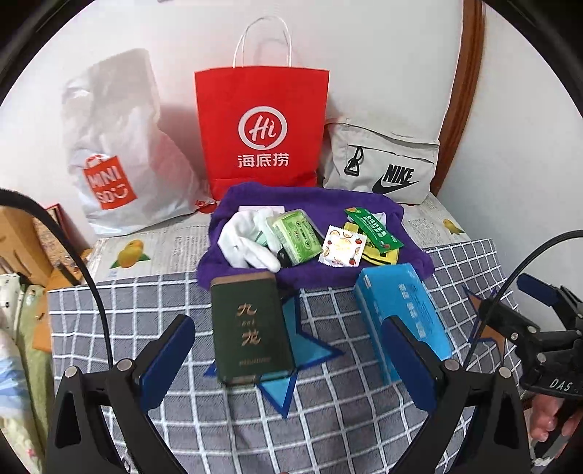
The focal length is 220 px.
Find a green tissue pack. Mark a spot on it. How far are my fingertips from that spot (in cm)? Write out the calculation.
Where the fingertips would meet: at (287, 311), depth ≈ 13.1 cm
Green tissue pack: at (296, 237), depth ≈ 33.1 cm
Forward = object depth - fingertip depth = 33.1 - 13.1 = 20.0 cm
Right of the fingertips ≈ 1.3 cm
Down from the fingertips ≈ -5.8 cm
Total distance = √(forward² + right² + down²) = √(20.0² + 1.3² + (-5.8)²) = 20.9 cm
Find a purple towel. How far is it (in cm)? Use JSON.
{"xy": [309, 204], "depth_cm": 45.2}
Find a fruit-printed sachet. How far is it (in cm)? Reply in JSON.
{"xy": [340, 248], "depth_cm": 35.1}
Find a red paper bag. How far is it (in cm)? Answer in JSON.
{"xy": [261, 131], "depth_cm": 35.7}
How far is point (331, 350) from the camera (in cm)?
26.7
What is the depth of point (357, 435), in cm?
19.2
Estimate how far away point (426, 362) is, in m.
0.066
